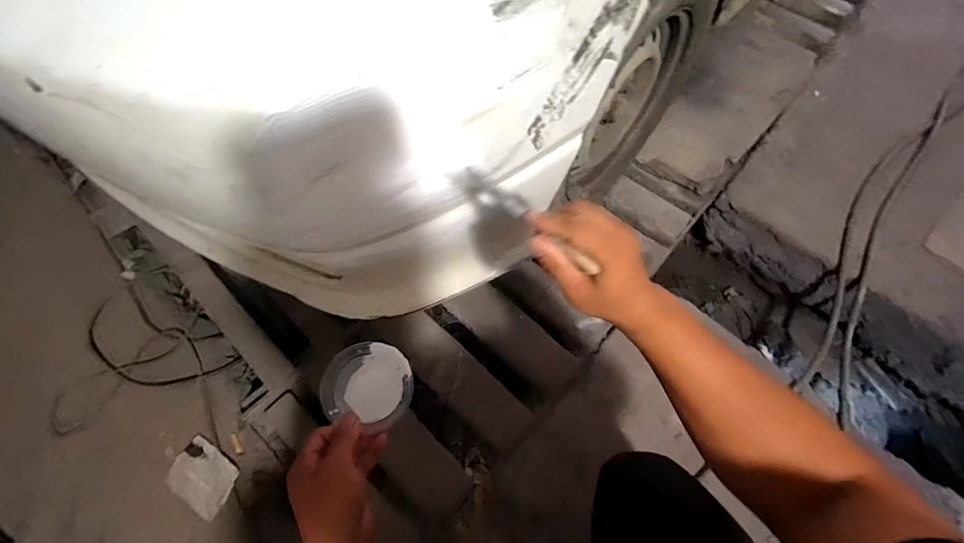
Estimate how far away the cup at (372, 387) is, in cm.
45.8
